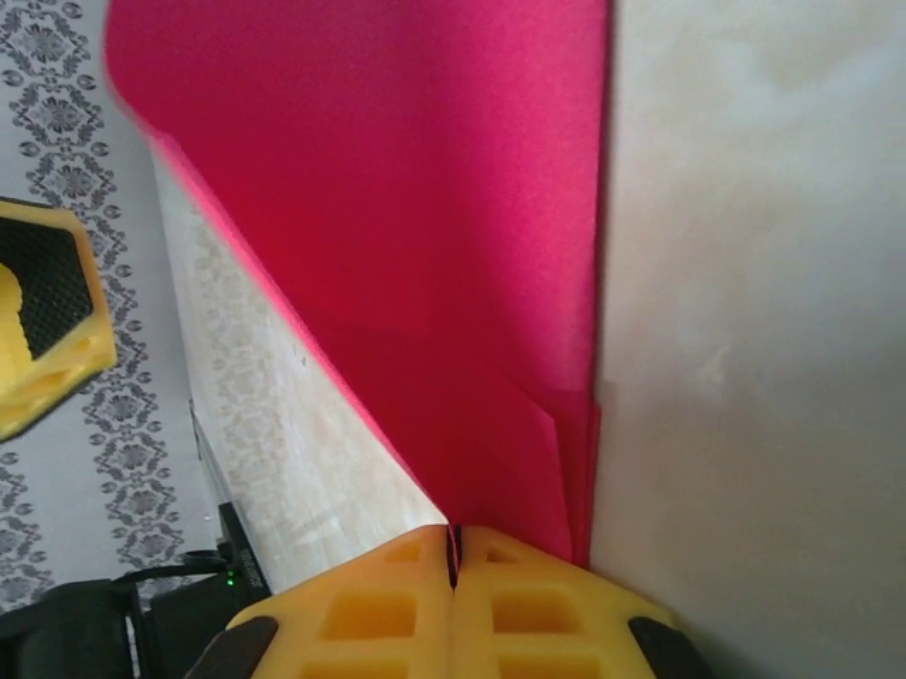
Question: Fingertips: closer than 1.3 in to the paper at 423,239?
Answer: No.

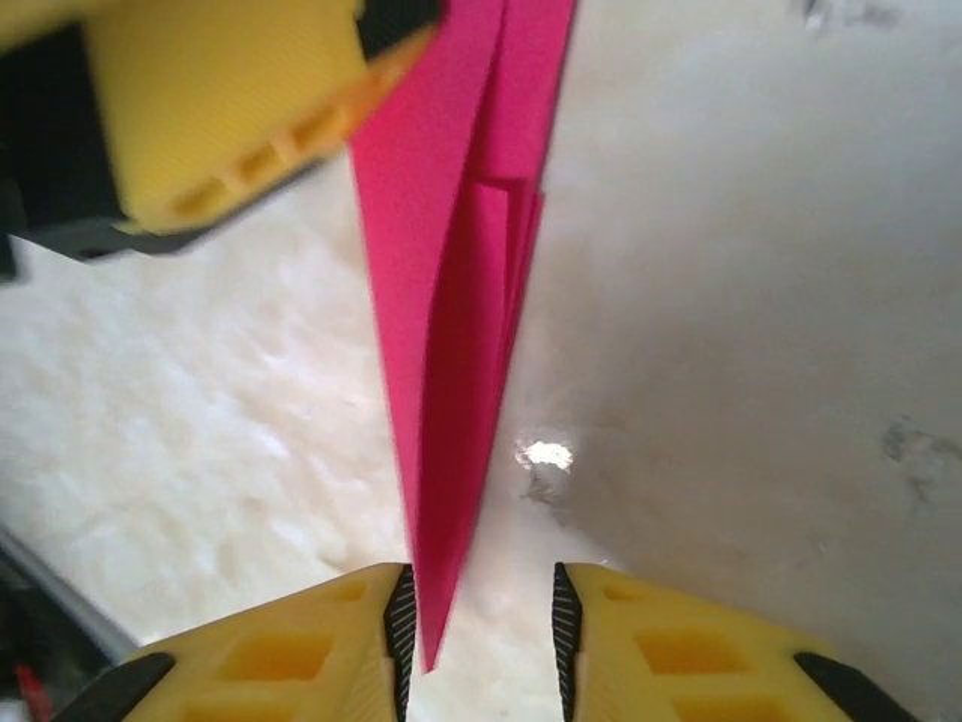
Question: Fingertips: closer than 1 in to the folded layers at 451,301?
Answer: No.

